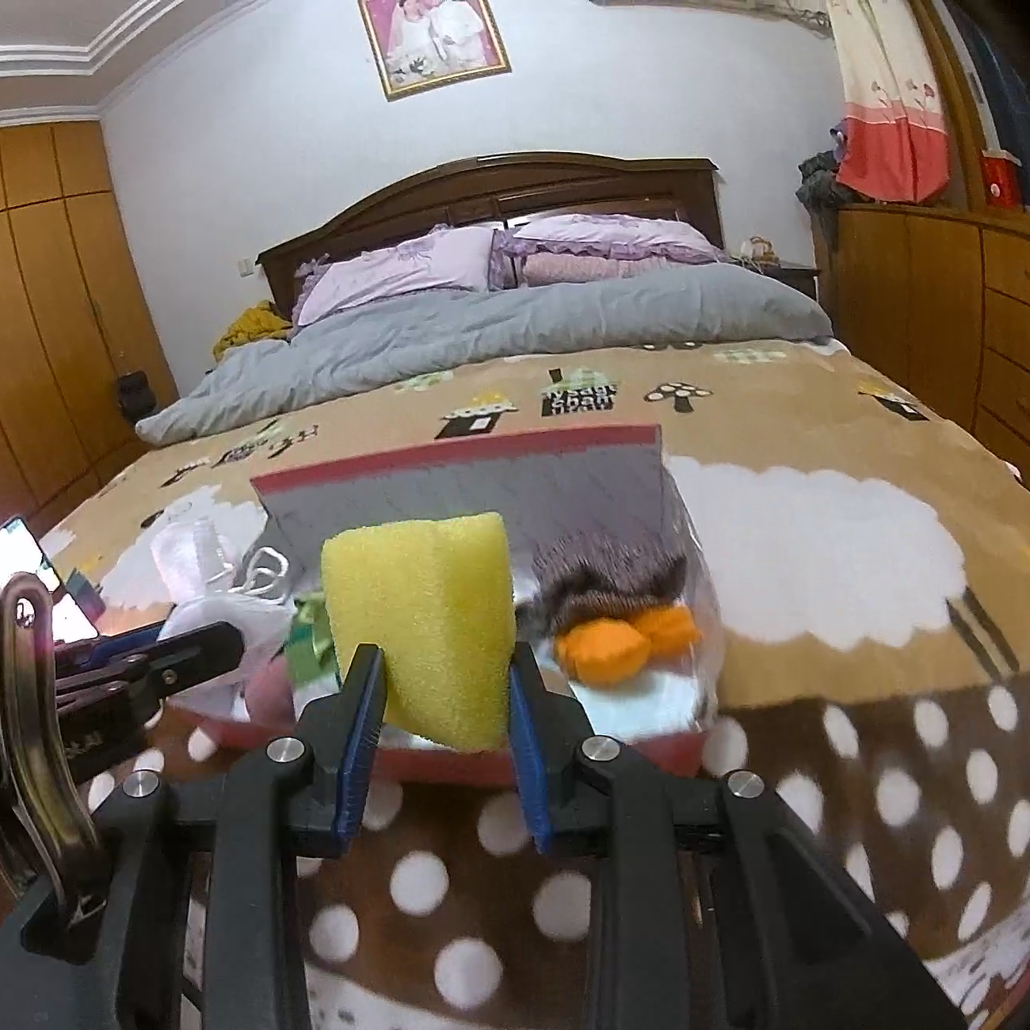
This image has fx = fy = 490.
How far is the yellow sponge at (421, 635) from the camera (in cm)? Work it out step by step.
Actual span ≈ 5.4 cm
Opposite edges: (410, 521), (432, 740)
Span in the image = √((432 − 410)² + (740 − 521)²) = 220 px
Depth = focal length × actual span / span in the image = 490 × 5.4 / 220 = 12.0 cm
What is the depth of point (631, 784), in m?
0.067
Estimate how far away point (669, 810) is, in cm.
6.0
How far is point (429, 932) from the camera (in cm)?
15.1
